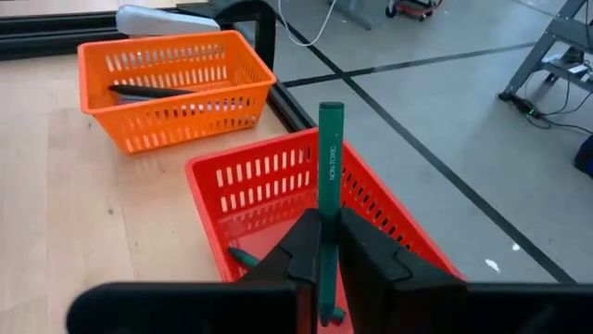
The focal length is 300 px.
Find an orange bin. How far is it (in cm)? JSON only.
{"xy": [208, 64], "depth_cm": 33.5}
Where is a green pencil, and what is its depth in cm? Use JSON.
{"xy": [330, 108], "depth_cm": 9.1}
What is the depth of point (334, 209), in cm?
9.9
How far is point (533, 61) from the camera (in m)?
1.998
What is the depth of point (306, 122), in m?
0.296
